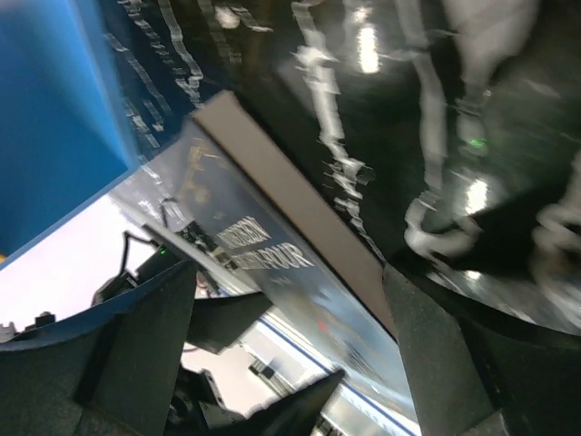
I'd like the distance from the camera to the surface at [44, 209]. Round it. 11 inches
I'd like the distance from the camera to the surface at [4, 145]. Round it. 12 inches
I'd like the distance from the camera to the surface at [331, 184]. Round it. 5 inches
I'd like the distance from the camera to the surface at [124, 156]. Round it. 12 inches
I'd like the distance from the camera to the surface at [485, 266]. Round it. 4 inches
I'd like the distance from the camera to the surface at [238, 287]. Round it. 17 inches
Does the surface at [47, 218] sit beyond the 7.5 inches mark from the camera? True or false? True
